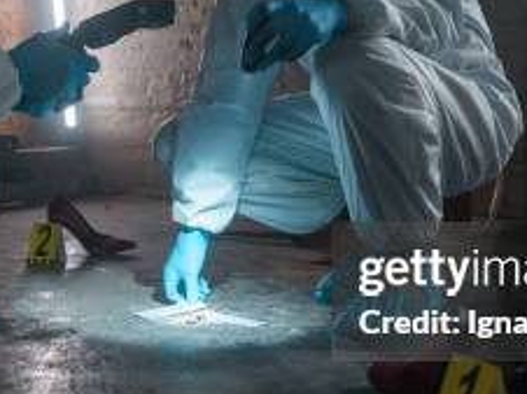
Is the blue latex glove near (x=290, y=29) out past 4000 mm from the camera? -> no
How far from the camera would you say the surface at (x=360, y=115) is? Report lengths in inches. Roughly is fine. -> About 75 in.
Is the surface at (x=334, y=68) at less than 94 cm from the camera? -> no
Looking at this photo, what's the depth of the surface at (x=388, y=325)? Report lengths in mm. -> About 1870 mm from the camera.
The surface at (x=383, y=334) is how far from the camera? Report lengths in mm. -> Its depth is about 1865 mm.
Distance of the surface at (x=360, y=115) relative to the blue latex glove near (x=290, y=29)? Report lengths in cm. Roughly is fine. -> I'd say 17 cm.
